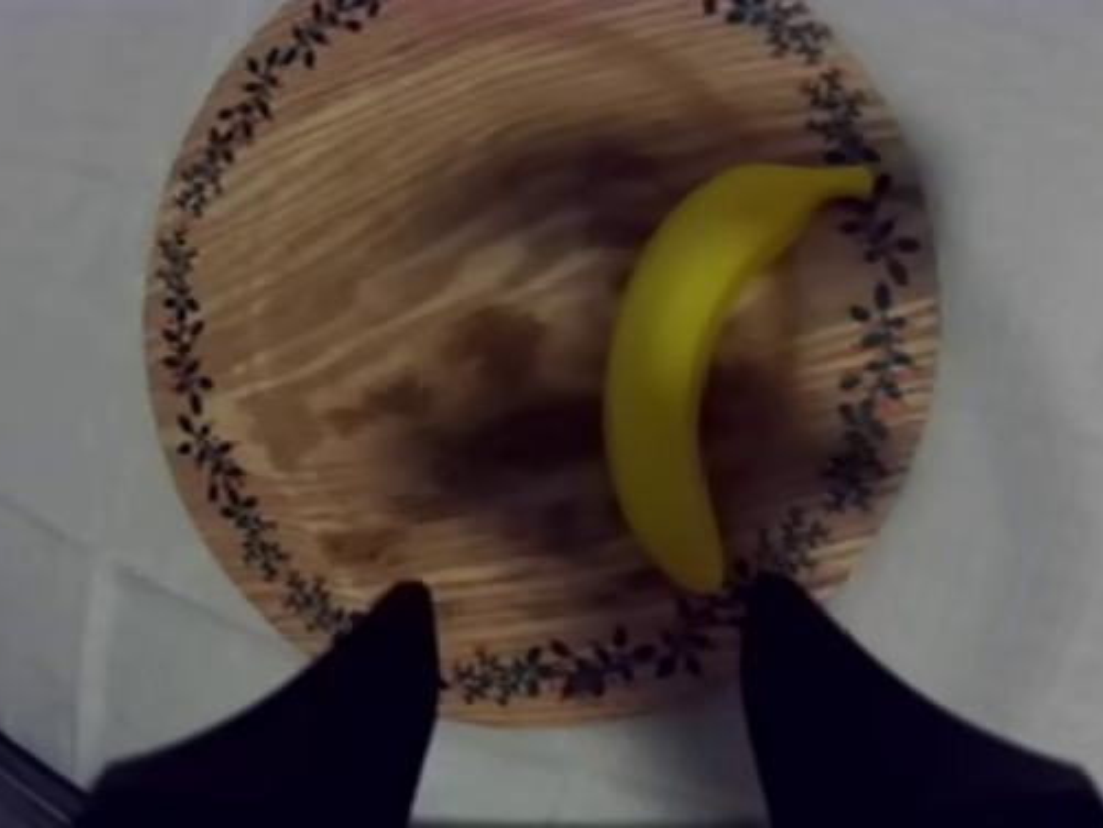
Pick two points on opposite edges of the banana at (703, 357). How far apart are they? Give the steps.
Real size ≈ 12.6 cm
Opposite edges: (636, 536), (776, 165)
Size in the image = √((776 - 636)² + (536 - 165)²) = 397 px
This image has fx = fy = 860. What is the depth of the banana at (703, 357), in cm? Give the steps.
Distance = focal length × real size / size in the image = 860 × 12.6 / 397 = 27.3 cm
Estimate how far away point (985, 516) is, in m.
0.282
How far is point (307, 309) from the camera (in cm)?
31.0
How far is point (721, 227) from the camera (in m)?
0.255
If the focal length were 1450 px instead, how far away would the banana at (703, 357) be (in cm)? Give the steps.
Distance = focal length × real size / size in the image = 1450 × 12.6 / 397 = 46.0 cm
